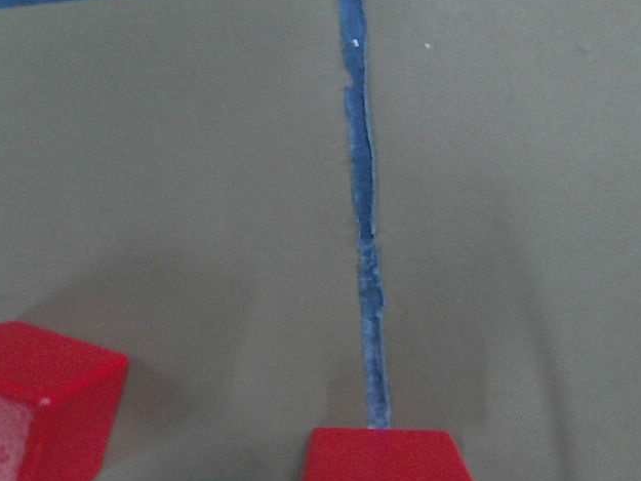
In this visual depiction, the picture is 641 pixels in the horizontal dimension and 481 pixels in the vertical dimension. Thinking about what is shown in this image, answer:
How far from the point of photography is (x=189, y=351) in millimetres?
179

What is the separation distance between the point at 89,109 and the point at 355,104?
0.332ft

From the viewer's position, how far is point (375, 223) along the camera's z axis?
175 millimetres

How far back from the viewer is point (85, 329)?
0.181 meters

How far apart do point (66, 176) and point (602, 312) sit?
206 millimetres

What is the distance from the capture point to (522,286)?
173 mm

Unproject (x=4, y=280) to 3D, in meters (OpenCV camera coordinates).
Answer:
(-0.122, 0.016, 0.183)

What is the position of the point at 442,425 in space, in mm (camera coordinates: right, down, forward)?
(45, 68, 174)

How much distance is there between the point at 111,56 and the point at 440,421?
184 mm

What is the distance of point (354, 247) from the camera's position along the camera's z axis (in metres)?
0.175

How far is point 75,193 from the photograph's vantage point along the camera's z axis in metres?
0.181

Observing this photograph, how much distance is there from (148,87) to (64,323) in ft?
0.314

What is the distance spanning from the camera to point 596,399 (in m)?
0.172

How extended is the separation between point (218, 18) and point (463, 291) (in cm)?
13.6

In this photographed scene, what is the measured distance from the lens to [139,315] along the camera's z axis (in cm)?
18.0

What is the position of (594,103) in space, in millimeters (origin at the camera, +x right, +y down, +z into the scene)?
(99, -50, 171)

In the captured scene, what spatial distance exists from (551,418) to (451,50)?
5.47 inches

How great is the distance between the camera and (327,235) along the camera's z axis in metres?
0.176
